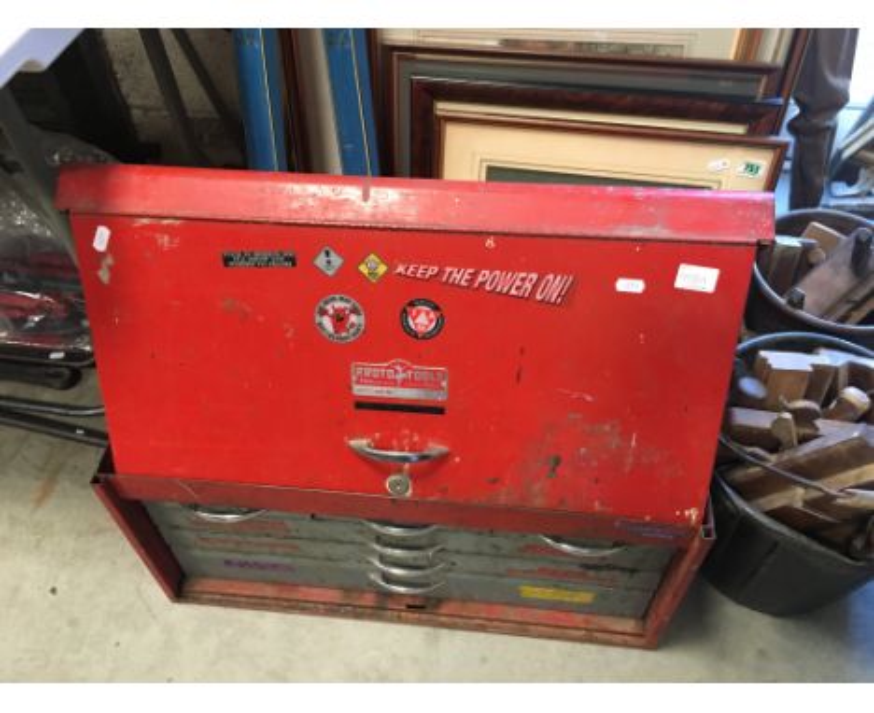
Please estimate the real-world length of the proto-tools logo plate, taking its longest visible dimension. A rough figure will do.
10 cm
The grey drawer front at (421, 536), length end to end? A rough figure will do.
61 cm
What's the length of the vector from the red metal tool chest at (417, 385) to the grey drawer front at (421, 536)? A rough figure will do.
24 cm
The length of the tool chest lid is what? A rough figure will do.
67 cm
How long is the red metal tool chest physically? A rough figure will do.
64 cm
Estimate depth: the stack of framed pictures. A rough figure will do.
124 cm
